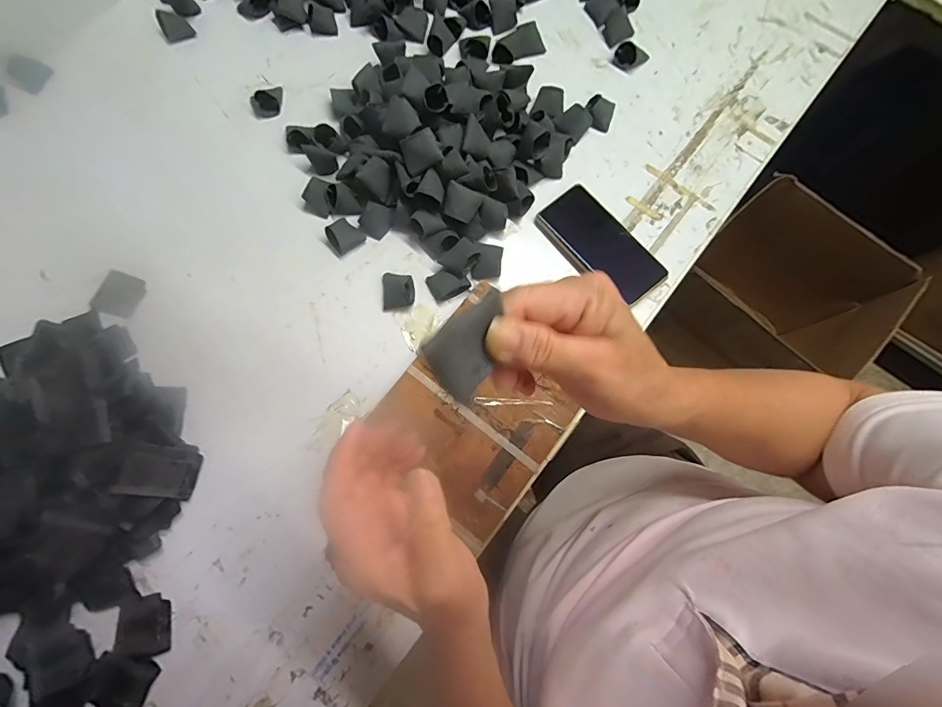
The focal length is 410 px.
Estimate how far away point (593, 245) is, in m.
0.495
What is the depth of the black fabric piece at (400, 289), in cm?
48.8
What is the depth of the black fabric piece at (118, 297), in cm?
48.6
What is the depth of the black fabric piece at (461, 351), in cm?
17.8
